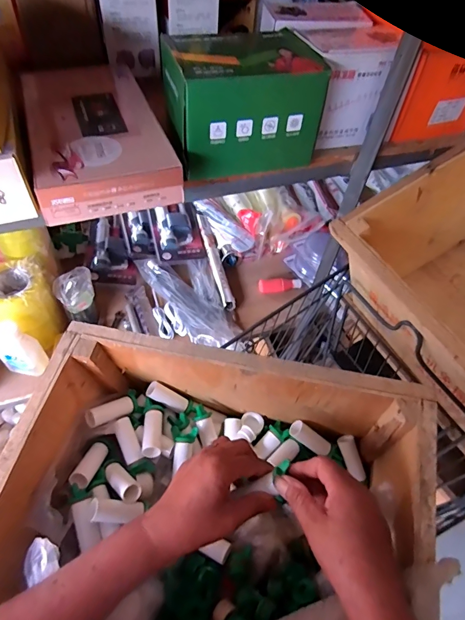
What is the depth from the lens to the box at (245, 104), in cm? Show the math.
Opposite edges: (162, 76), (330, 76)
Real size parallel to the image plane ≈ 24.8 cm
Size in the image = 330 - 162 = 168 px
Focal length ≈ 390 px
Distance = focal length × real size / size in the image = 390 × 24.8 / 168 = 57.6 cm
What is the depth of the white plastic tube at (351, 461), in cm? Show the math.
Opposite edges: (344, 435), (359, 482)
Real size parallel to the image plane ≈ 6.4 cm
Size in the image = √((359 - 344)² + (482 - 435)²) = 49 px
Distance = focal length × real size / size in the image = 390 × 6.4 / 49 = 50.9 cm
